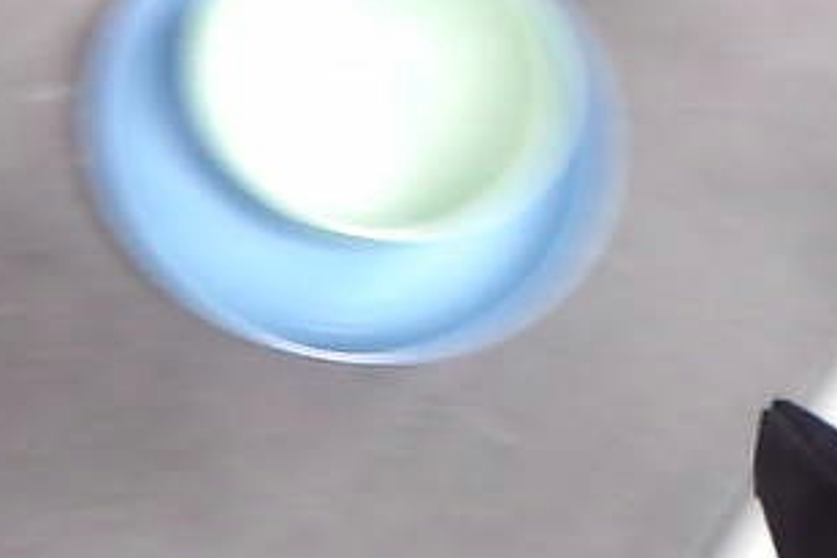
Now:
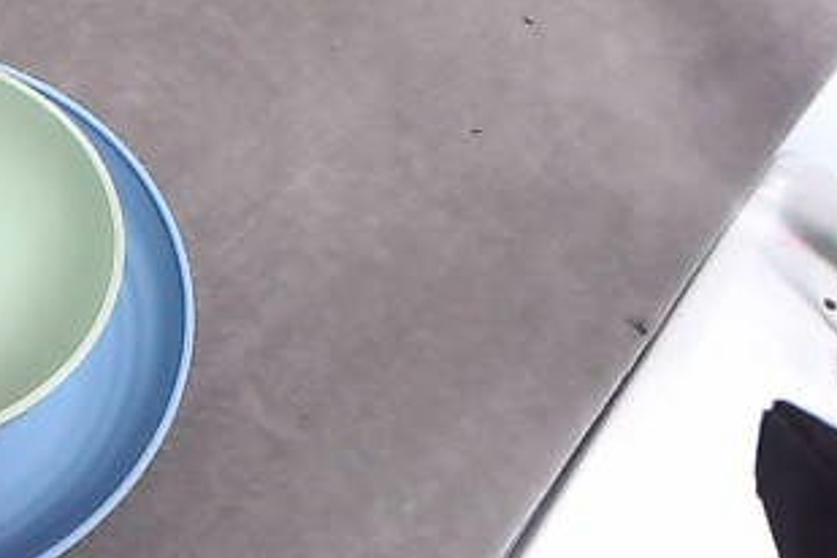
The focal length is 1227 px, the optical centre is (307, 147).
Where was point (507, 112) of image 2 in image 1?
[736, 93]
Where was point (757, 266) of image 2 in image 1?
out of view
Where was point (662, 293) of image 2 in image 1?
out of view
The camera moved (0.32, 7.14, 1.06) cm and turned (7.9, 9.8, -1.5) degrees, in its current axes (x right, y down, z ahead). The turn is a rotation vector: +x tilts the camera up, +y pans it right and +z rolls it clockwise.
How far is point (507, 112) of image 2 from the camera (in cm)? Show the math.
In image 1: (736, 93)
Lens distortion: small
With the camera's turn undone = (736, 93) rotated by (-7.9, -9.8, 1.5) degrees = (512, 270)
Shift in y = 270 - 112 = 158 px
Pixels from centre = 270 - 147 = 123 px
Depth = (focal length * move down - pixels from centre * move ahead) / shift = (1227 * 7.14 - 123 * 1.06) / 158 = (8760.78 - 130.38) / 158 = 8630.4 / 158 = 54.6 cm
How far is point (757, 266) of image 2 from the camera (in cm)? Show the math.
In image 1: out of view, so can't triangulate
Depth ≈ 53.8 cm
